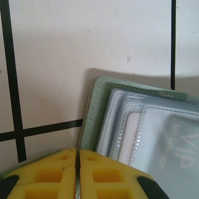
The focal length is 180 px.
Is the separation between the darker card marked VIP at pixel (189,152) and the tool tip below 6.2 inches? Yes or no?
yes

